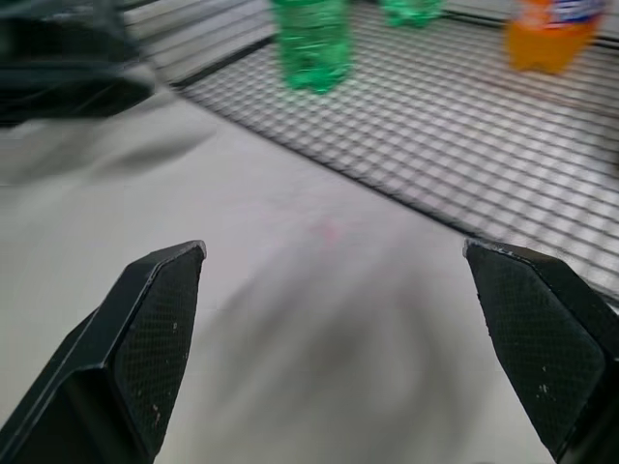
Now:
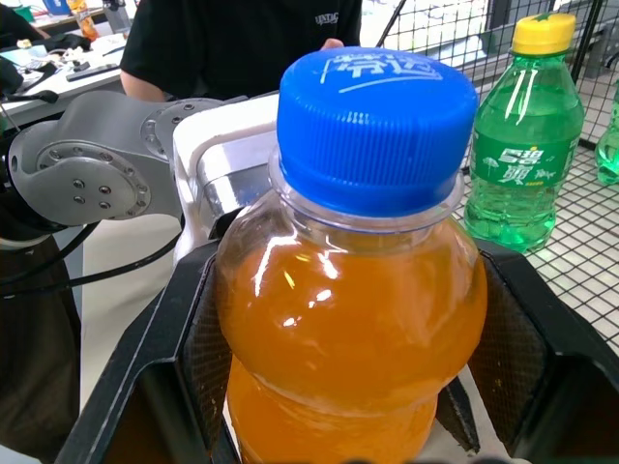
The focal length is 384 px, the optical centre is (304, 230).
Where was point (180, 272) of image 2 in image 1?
on the gripper
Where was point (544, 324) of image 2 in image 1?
on the gripper
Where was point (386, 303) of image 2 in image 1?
out of view
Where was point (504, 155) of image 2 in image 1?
out of view
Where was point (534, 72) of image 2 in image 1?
out of view
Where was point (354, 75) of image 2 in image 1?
out of view
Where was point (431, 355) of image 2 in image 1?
out of view
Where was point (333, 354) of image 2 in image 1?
out of view
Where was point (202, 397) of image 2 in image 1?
on the gripper
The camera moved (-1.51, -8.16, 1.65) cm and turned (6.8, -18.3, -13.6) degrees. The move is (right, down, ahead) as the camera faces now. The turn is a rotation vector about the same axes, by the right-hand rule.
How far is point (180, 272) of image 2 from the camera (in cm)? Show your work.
Match in image 1: it moves with the camera, so can't triangulate
Depth by eye ≈ 7.5 cm
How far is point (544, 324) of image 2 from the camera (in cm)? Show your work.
Match in image 1: it moves with the camera, so can't triangulate
Depth by eye ≈ 6.2 cm
